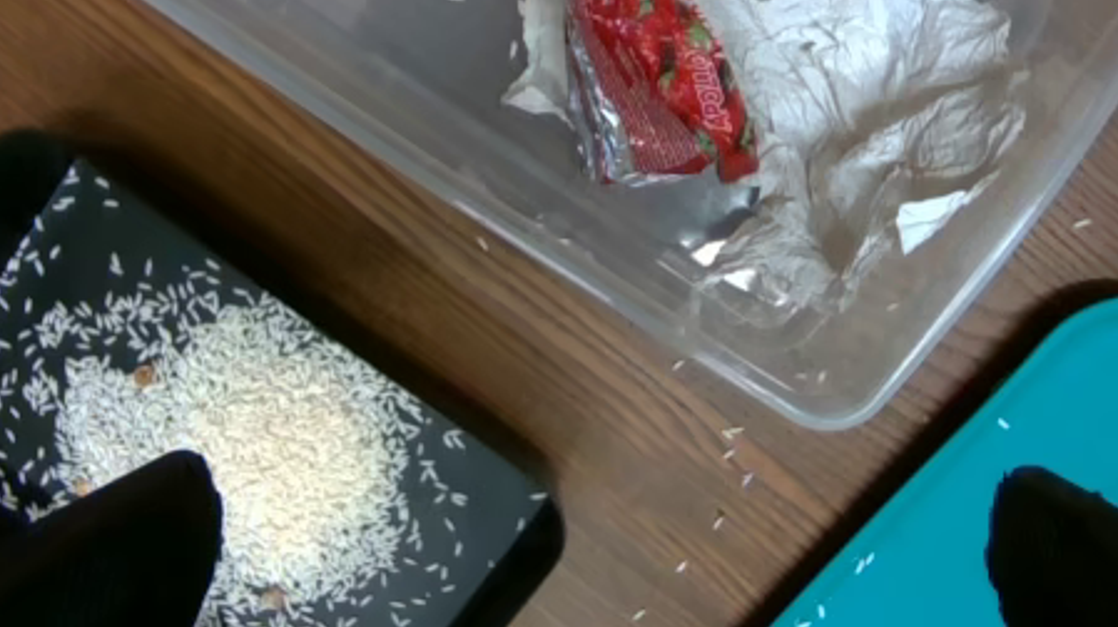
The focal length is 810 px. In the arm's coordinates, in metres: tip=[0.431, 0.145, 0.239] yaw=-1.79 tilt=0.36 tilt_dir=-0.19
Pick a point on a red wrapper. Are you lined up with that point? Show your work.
Red wrapper: at (658, 100)
Going straight down, the gripper lands at: (611, 269)
Error right in the picture ≈ 0.016 m
Error up in the picture ≈ 0.054 m
Picture right, in the arm's axes = (cos(yaw), sin(yaw)) = (cos(-1.79), sin(-1.79)) = (-0.217, -0.976)
Picture up, in the arm's axes = (-sin(yaw), cos(yaw)) = (0.976, -0.217)
Move = error right · picture right + error up · picture up = 0.016 · (-0.217, -0.976) + 0.054 · (0.976, -0.217) = (0.049, -0.027) m
Target = tip + move = (0.431, 0.145) + (0.049, -0.027) = (0.480, 0.118) m
Distance to move = √(0.049² + (-0.027)²) = 0.056 m
Lined up (within 0.02 m)? 0.056 ≥ 0.02, so no
